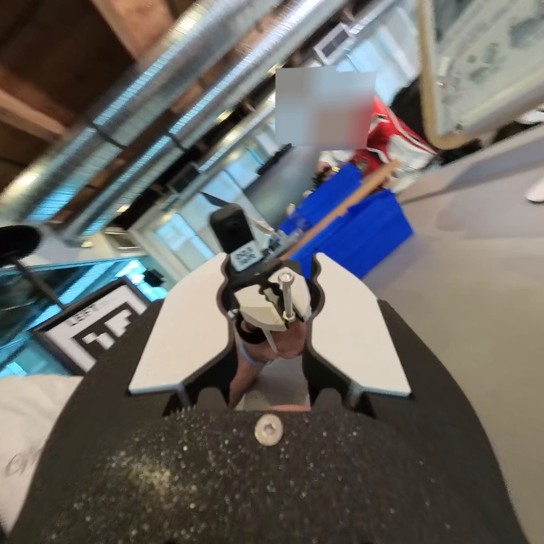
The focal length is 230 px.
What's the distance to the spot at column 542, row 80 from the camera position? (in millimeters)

Looking through the camera, the spot at column 542, row 80 is about 187 millimeters away.

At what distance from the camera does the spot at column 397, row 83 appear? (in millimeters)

From the viewpoint of this photo, the spot at column 397, row 83 is 4855 millimeters away.

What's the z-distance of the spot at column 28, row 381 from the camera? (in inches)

The spot at column 28, row 381 has a depth from the camera of 14.6 inches.

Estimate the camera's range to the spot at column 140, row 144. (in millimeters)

The distance from the camera to the spot at column 140, row 144 is 3241 millimeters.

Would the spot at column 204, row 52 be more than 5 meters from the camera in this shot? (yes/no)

no

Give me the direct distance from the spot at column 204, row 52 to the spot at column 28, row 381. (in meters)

The actual distance between the spot at column 204, row 52 and the spot at column 28, row 381 is close to 3.207 meters.

